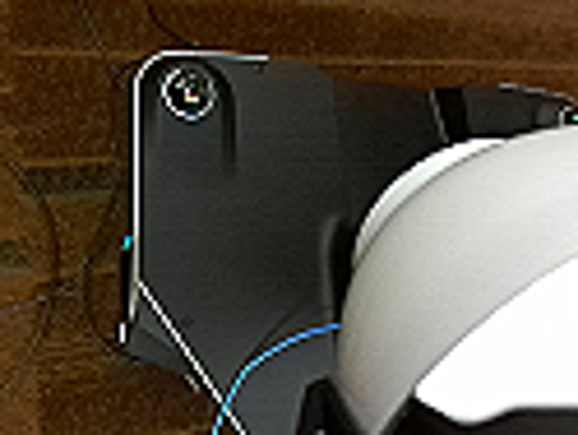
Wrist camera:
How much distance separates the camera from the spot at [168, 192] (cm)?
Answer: 42 centimetres
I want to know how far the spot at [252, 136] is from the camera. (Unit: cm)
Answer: 46 centimetres
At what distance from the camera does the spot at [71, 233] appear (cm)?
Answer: 65 centimetres
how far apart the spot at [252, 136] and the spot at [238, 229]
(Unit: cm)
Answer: 10 centimetres
